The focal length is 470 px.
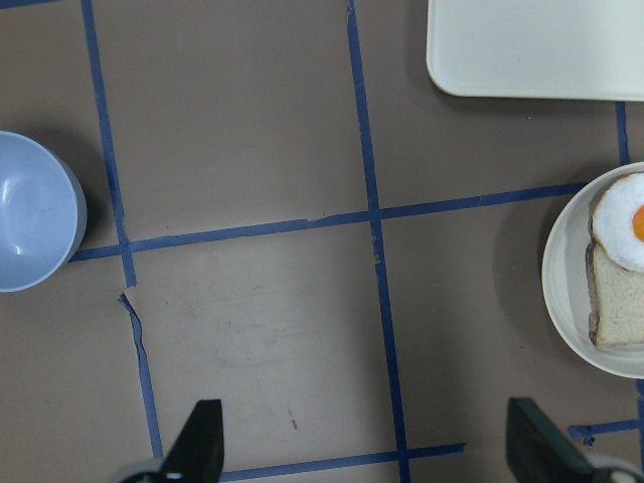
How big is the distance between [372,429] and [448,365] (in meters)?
0.097

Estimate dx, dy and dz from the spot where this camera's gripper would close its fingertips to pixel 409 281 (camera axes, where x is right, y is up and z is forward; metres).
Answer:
(0.069, 0.021, 0.288)

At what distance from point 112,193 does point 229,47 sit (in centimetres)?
17.6

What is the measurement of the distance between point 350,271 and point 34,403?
1.106 ft

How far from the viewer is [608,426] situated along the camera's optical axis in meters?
0.458

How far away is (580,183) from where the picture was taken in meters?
0.441

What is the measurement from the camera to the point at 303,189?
0.442m

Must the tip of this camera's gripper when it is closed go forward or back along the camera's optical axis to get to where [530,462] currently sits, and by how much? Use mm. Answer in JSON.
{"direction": "back", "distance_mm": 32}

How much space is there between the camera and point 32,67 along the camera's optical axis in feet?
1.426

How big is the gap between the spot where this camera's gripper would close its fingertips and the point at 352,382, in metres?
0.306

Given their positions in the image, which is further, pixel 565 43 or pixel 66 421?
pixel 66 421

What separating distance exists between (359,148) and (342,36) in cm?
10.3

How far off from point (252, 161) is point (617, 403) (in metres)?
0.426

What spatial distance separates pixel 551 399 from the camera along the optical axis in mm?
456

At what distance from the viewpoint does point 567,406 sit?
0.457 metres

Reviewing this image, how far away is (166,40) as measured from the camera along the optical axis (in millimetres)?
432

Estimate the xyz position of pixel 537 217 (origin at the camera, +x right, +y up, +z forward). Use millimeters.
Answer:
(202, 24, 443)

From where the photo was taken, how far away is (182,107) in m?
0.437

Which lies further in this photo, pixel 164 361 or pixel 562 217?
pixel 164 361

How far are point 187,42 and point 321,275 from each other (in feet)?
0.821

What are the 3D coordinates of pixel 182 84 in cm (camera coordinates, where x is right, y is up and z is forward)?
(-13.2, 14.9, 43.5)

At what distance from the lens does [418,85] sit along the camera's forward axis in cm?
43.4

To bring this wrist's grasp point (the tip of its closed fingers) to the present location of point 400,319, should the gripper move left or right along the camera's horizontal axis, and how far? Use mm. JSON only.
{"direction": "right", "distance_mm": 61}

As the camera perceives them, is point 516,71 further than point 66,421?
No

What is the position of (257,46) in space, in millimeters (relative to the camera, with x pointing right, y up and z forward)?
(-63, 182, 433)
